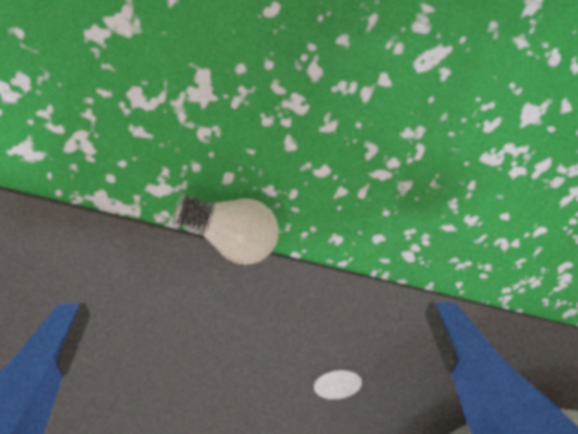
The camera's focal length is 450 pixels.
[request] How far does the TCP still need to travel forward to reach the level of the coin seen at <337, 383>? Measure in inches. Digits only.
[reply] 1.7
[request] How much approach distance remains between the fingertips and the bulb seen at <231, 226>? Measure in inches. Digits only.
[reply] 1.0
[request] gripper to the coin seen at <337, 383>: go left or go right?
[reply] right
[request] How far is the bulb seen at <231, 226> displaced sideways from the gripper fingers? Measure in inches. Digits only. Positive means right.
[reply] -0.4
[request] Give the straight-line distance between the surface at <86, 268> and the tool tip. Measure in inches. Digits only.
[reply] 3.3
